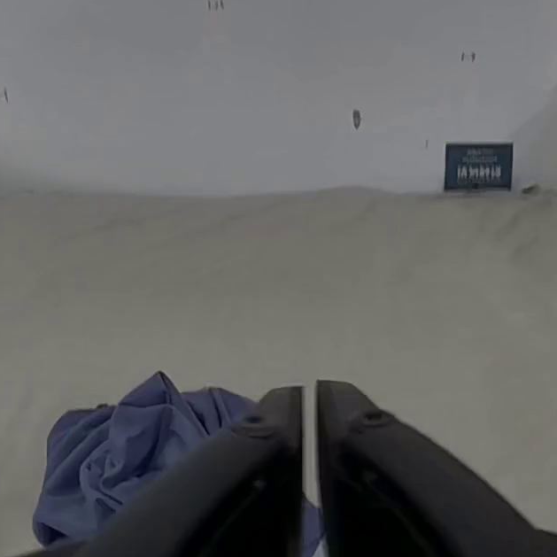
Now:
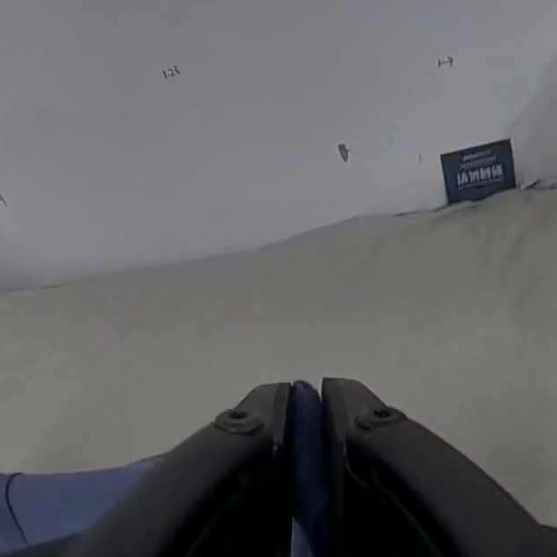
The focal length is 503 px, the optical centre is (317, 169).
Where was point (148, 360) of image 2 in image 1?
[120, 249]
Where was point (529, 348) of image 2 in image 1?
[530, 282]
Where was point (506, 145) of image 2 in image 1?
[508, 149]
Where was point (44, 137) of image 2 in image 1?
[70, 39]
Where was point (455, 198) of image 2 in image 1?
[452, 187]
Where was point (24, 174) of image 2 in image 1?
[36, 73]
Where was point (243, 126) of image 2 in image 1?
[268, 71]
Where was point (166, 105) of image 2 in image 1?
[201, 35]
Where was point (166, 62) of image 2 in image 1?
out of view
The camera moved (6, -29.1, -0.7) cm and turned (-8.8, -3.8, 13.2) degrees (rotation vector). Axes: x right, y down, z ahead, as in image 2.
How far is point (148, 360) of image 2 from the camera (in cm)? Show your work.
Match in image 1: (120, 249)
Lens distortion: too large to triangulate
Depth ≈ 90.2 cm
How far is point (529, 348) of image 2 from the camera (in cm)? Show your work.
Match in image 1: (530, 282)
Lens distortion: too large to triangulate
Depth ≈ 69.1 cm
